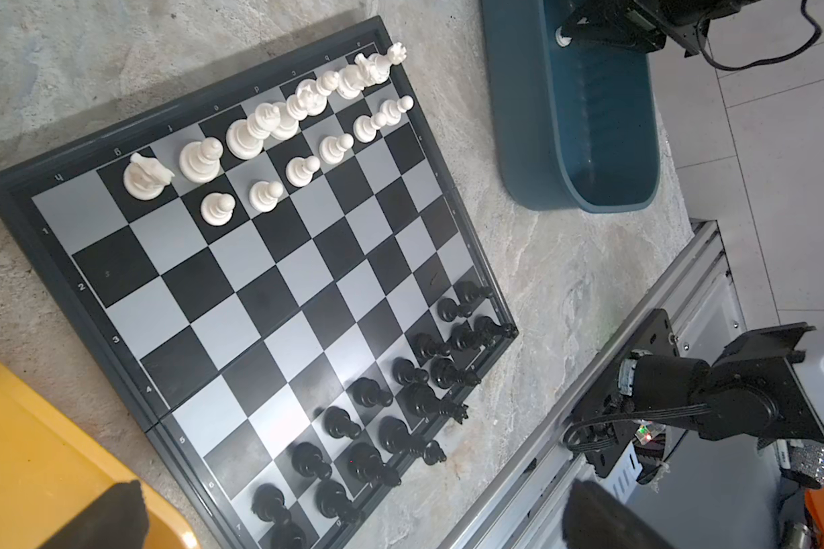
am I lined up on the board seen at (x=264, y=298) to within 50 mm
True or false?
False
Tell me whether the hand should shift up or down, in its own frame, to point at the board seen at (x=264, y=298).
Down
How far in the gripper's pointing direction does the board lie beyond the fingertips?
151 mm
